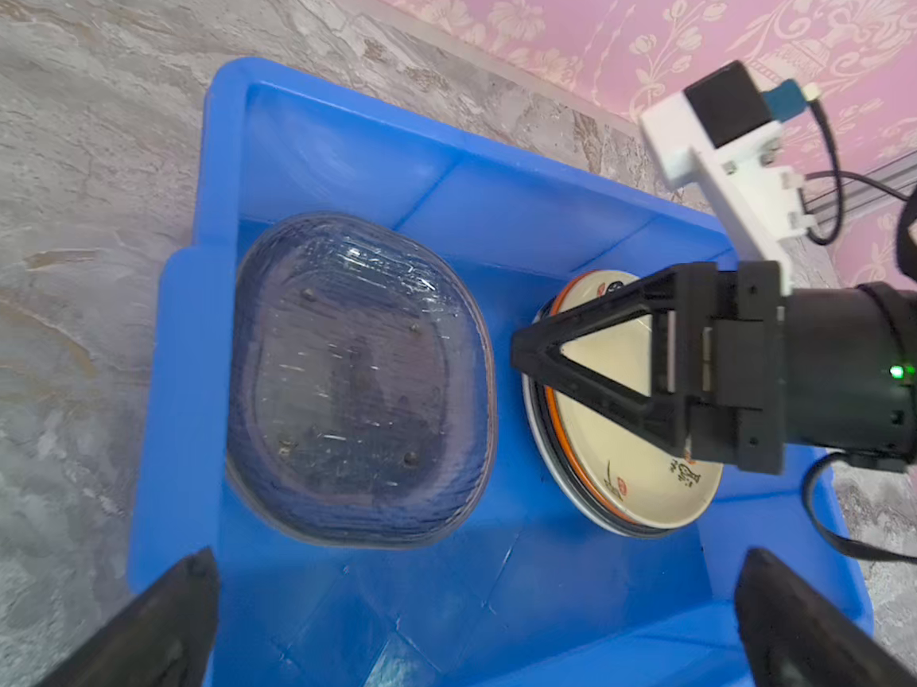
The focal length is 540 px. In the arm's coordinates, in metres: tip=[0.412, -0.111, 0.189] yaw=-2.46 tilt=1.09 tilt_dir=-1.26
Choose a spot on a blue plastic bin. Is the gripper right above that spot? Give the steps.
Blue plastic bin: pixel (543, 634)
Spot straight below the gripper: (236, 583)
Error right in the picture ≈ 0.162 m
Error up in the picture ≈ -0.022 m
Picture right, in the arm's axes = (cos(yaw), sin(yaw)) = (cos(-2.46), sin(-2.46)) = (-0.777, -0.630)
Picture up, in the arm's axes = (-sin(yaw), cos(yaw)) = (0.630, -0.777)
Move = error right × picture right + error up × picture up = 0.162 × (-0.777, -0.630) + (-0.022) × (0.630, -0.777) = (-0.140, -0.085) m
Goal = tip + move = (0.412, -0.111) + (-0.140, -0.085) = (0.272, -0.196) m
Length of the move = √((-0.140)² + (-0.085)²) = 0.164 m
Lined up (within 0.02 m)? 0.164 ≥ 0.02, so no
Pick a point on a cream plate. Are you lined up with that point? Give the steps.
Cream plate: pixel (650, 486)
Spot straight below the gripper: (236, 583)
Error right in the picture ≈ 0.222 m
Error up in the picture ≈ 0.049 m
Picture right, in the arm's axes = (cos(yaw), sin(yaw)) = (cos(-2.46), sin(-2.46)) = (-0.777, -0.630)
Picture up, in the arm's axes = (-sin(yaw), cos(yaw)) = (0.630, -0.777)
Move = error right × picture right + error up × picture up = 0.222 × (-0.777, -0.630) + 0.049 × (0.630, -0.777) = (-0.142, -0.178) m
Goal = tip + move = (0.412, -0.111) + (-0.142, -0.178) = (0.270, -0.289) m
Length of the move = √((-0.142)² + (-0.178)²) = 0.228 m
Lined up (within 0.02 m)? 0.228 ≥ 0.02, so no
